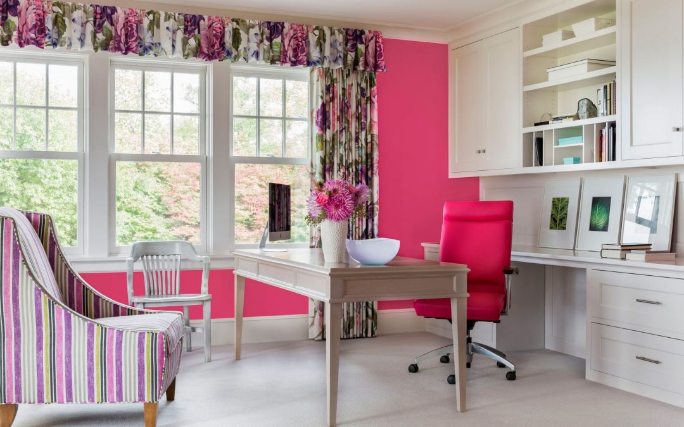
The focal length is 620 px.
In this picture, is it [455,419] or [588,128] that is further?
[588,128]

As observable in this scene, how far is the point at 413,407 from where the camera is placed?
10.5 feet

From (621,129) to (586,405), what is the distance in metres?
1.69

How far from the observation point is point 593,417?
10.0 ft

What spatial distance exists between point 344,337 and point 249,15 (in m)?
2.64

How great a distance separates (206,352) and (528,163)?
8.86 ft

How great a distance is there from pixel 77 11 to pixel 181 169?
1305 mm

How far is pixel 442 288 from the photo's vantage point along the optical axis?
302cm

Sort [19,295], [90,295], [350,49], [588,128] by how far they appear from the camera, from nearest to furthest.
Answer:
[19,295], [90,295], [588,128], [350,49]

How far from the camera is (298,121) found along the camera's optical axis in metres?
5.14

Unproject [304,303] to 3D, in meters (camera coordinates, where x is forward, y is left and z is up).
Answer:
(5.04, 0.30, -0.73)

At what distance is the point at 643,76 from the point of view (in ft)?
12.1

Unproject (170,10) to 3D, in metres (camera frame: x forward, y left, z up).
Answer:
(4.62, 1.27, 1.50)

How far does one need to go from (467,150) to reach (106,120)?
2.84m

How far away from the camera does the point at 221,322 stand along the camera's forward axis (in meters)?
4.79

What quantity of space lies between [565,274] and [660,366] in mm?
1309

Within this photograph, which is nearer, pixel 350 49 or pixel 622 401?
pixel 622 401

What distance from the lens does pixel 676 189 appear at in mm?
3791

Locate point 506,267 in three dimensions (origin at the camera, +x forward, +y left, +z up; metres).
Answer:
(3.82, -1.01, -0.33)

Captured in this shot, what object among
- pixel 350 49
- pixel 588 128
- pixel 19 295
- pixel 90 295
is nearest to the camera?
pixel 19 295

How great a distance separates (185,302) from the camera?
411 centimetres

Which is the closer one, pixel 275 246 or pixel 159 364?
pixel 159 364

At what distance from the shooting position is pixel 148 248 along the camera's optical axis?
14.3ft
